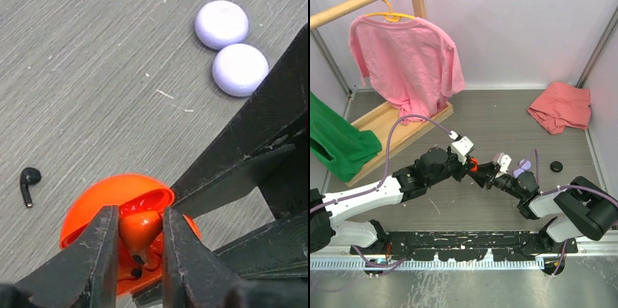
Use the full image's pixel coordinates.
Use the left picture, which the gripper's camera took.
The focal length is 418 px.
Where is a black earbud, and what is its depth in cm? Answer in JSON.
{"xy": [28, 185], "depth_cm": 33.7}
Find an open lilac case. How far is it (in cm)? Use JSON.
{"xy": [233, 47], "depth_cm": 36.6}
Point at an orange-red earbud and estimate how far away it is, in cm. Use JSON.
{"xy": [142, 229], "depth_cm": 14.5}
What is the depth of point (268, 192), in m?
0.196
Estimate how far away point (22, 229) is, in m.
0.328
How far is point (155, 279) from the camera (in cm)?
15.8
